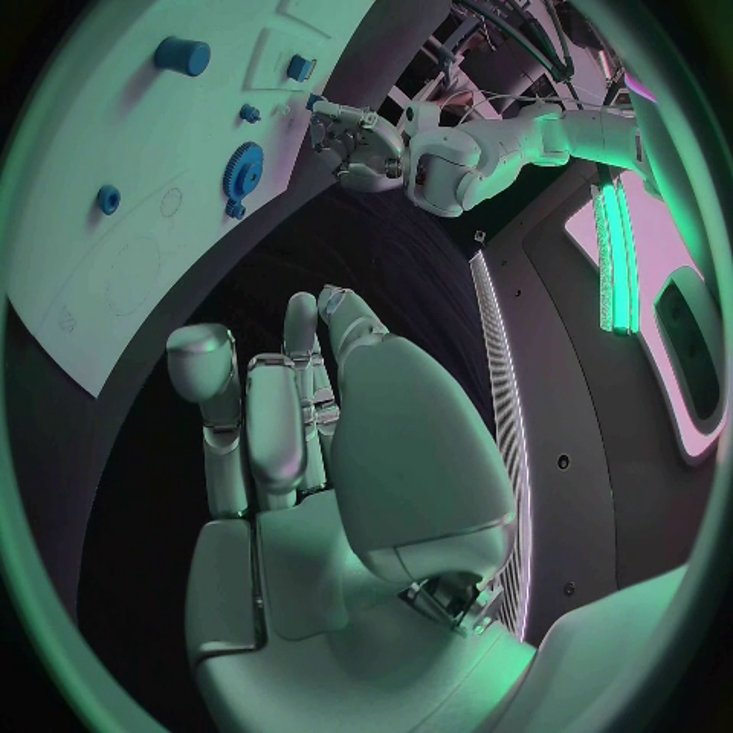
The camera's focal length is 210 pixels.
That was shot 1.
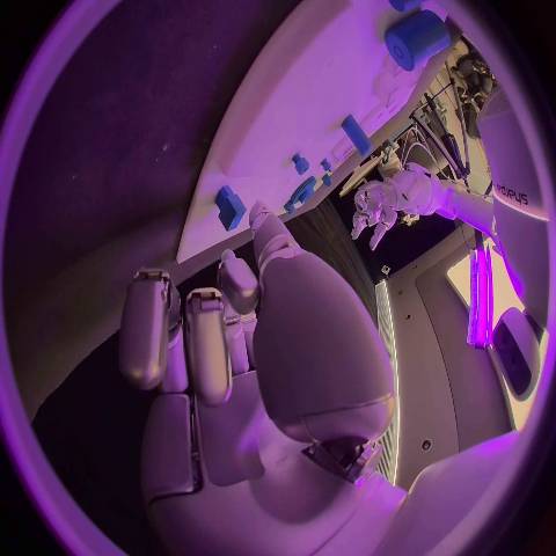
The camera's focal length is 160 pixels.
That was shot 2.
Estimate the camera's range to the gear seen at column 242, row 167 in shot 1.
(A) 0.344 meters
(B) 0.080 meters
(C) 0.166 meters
C
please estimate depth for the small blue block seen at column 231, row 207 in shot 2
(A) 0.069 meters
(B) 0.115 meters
B
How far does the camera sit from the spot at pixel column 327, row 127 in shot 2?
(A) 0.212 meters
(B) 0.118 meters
B
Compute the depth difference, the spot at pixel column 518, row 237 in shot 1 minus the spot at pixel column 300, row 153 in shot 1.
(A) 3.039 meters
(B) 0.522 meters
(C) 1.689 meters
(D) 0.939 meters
C
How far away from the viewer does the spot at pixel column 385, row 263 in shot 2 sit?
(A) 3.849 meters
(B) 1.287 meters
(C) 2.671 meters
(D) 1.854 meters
C
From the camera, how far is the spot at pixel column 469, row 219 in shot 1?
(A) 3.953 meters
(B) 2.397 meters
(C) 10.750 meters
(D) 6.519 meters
B
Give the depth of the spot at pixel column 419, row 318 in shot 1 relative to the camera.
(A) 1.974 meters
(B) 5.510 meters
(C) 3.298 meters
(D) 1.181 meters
D
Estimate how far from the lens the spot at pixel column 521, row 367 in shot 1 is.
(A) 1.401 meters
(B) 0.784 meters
A
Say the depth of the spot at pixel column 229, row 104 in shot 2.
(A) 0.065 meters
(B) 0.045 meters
A
